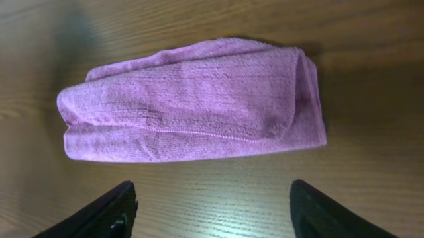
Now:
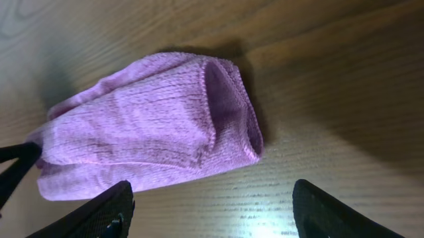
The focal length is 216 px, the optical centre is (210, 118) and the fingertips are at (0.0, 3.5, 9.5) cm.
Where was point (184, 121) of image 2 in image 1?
[262, 98]
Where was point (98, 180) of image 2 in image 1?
[140, 144]
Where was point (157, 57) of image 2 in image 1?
[233, 41]
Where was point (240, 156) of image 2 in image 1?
[312, 136]
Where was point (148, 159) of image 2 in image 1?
[208, 130]
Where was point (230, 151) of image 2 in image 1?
[303, 131]
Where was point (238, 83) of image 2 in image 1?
[313, 77]
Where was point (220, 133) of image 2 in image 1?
[296, 114]
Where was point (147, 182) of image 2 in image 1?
[201, 151]
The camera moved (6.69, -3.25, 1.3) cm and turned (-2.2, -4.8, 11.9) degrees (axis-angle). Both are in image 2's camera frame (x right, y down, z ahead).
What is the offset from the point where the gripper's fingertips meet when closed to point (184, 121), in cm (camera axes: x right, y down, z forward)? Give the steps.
Same point in image 1: (262, 98)
Lens distortion: small
Corrected for the turn = (262, 98) rotated by (2.2, 4.8, -11.9) degrees = (275, 77)
Shift in x = 275 - 184 = 91 px
Pixels from centre = 275 - 210 = 65 px
Depth = (focal length · move right - pixels from centre · move ahead) / shift = (216 · 6.69 - 65 · 1.3) / 91 = (1445.04 - 84.5) / 91 = 1360.54 / 91 = 15.0 cm
Right of the camera = (x - centre x) · depth / focal length = (184 - 210) · 15.0 / 216 = -1.8 cm
Down from the camera = (y - centre y) · depth / focal length = (121 - 118) · 15.0 / 216 = 0.2 cm
Offset = (right, down, depth) - fingertips = (-1.8, 0.2, 15.0) - (0.0, 3.5, 9.5) = (-1.8, -3.3, 5.5) cm
Between the fingers? no
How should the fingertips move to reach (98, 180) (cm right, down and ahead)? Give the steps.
Same point in image 1: (140, 144)
Lens distortion: small
Corrected for the turn = (140, 144) rotated by (2.2, 4.8, -11.9) degrees = (165, 147)
Shift in x = 165 - 98 = 67 px
Pixels from centre = 165 - 210 = -45 px
Depth = (focal length · move right - pixels from centre · move ahead) / shift = (216 · 6.69 - (-45) · 1.3) / 67 = (1445.04 - (-58.5)) / 67 = 1503.54 / 67 = 22.4 cm
Right of the camera ≈ -11.7 cm
Down from the camera ≈ 6.6 cm
Offset = (right, down, depth) - fingertips = (-11.7, 6.6, 22.4) - (0.0, 3.5, 9.5) = (-11.7, 3.1, 12.9) cm
Between the fingers? no
